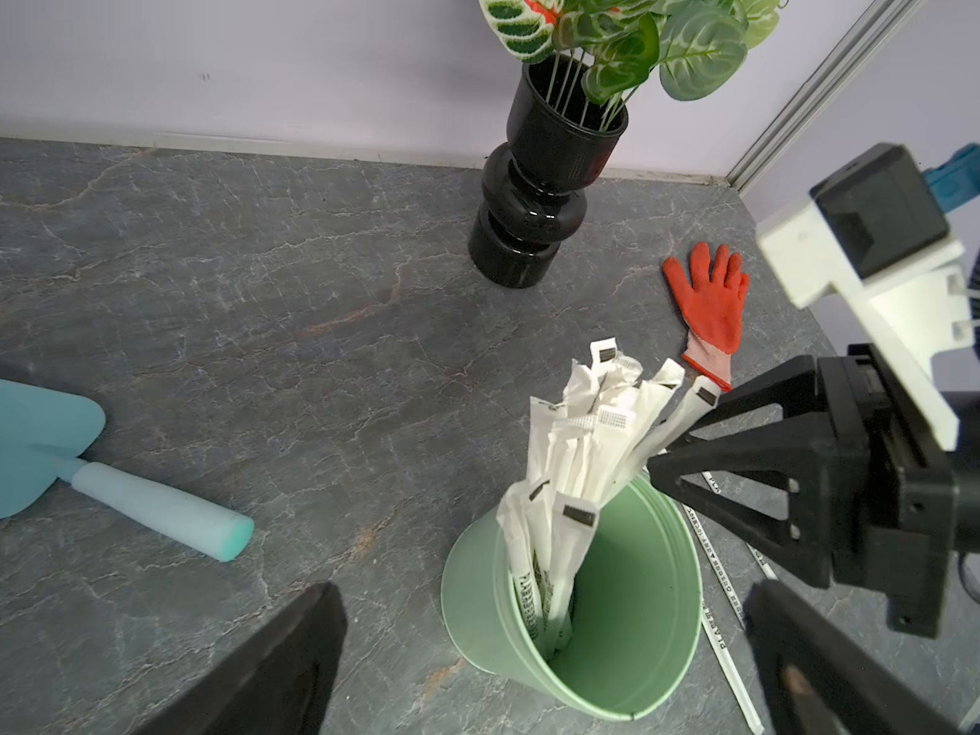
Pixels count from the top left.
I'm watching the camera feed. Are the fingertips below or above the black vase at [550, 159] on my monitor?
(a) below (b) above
a
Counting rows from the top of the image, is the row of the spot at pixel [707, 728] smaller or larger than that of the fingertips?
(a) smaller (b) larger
b
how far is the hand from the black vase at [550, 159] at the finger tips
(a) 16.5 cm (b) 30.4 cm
b
